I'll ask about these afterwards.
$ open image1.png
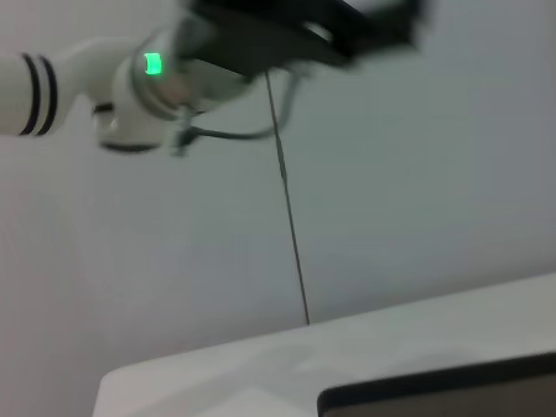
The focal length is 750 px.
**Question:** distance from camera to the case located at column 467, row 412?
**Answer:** 0.433 metres.

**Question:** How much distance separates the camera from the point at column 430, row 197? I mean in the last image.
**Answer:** 0.847 metres.

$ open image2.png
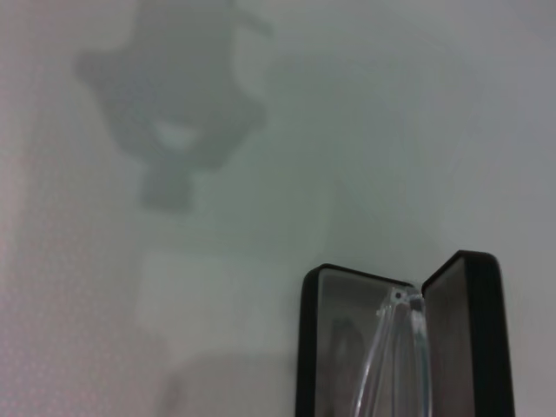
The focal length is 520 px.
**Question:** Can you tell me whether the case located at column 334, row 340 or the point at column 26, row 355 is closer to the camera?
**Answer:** The point at column 26, row 355.

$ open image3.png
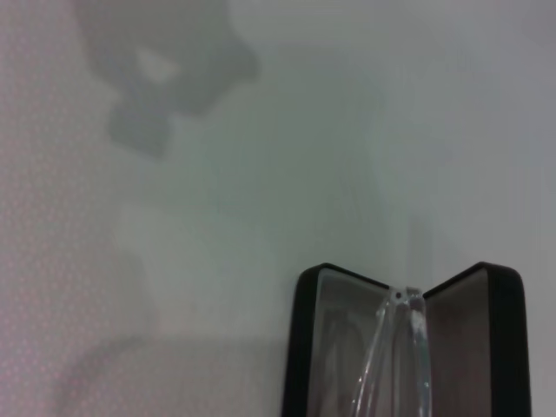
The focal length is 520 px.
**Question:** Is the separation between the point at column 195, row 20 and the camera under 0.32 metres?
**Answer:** Yes.

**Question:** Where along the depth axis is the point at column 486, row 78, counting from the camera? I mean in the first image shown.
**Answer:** 0.835 metres.

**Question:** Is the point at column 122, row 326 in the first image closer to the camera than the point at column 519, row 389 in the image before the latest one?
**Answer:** No.

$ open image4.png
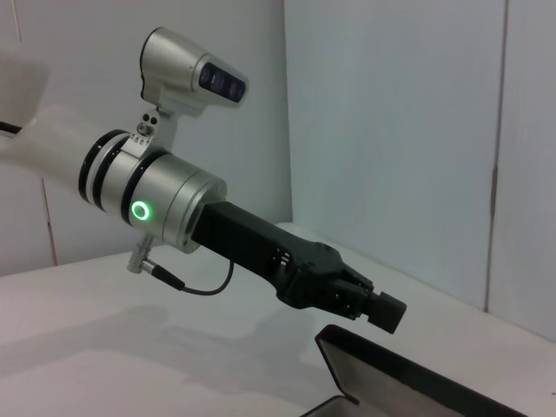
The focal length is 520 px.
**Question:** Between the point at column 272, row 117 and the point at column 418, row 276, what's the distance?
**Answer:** 0.353 metres.

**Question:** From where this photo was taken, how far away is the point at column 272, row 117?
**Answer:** 0.852 metres.

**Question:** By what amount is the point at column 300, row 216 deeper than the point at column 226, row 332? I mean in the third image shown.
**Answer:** 0.038 metres.

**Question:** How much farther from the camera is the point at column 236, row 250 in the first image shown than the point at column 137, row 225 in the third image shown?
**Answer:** 0.636 metres.

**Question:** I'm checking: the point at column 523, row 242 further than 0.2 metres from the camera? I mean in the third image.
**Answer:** Yes.

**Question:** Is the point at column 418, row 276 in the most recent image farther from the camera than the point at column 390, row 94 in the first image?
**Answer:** No.

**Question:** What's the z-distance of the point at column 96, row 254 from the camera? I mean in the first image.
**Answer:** 0.811 metres.

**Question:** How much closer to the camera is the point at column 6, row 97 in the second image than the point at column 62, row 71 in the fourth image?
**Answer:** 0.473 metres.

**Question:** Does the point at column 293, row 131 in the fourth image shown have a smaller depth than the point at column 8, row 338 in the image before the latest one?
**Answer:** No.

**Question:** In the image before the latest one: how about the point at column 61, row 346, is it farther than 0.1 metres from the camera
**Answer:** Yes.

